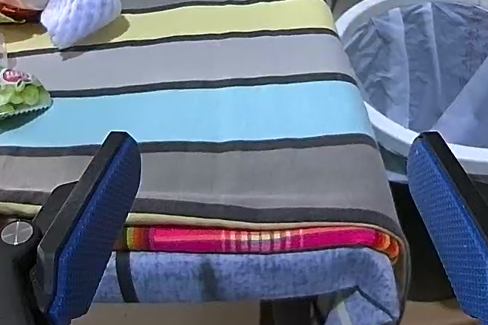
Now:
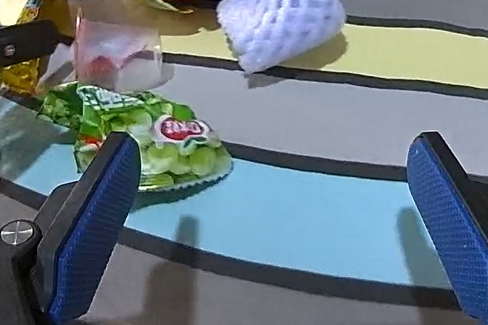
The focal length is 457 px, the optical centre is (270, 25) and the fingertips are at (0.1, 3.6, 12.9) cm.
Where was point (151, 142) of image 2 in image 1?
out of view
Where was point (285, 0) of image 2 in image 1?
out of view
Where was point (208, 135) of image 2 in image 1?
[32, 78]
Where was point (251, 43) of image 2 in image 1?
[57, 28]
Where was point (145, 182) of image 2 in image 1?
out of view
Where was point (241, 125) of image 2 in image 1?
[58, 81]
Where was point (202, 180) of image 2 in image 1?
[32, 108]
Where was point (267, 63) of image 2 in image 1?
[69, 42]
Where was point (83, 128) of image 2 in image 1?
out of view
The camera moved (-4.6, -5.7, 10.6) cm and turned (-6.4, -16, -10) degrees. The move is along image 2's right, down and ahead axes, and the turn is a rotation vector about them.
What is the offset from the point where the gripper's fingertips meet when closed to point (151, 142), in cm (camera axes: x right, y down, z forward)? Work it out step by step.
Same point in image 1: out of view, so can't triangulate
Depth by eye: about 15.8 cm
Right of the camera: about -4.3 cm
Down from the camera: about 4.3 cm
Offset = (right, down, depth) - fingertips = (-4.3, 4.3, 15.8) - (0.1, 3.6, 12.9) = (-4.4, 0.7, 2.9) cm
If I closed now, would that point be between the fingertips? no
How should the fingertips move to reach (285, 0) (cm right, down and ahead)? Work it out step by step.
Same point in image 1: out of view, so can't triangulate
Depth by eye: about 20.1 cm
Right of the camera = (x - centre x) * depth / focal length = (285 - 270) * 20.1 / 457 = 0.7 cm
Down from the camera = (y - centre y) * depth / focal length = (0 - 25) * 20.1 / 457 = -1.1 cm
Offset = (right, down, depth) - fingertips = (0.7, -1.1, 20.1) - (0.1, 3.6, 12.9) = (0.6, -4.7, 7.2) cm
If I closed now, would that point be between the fingertips? no
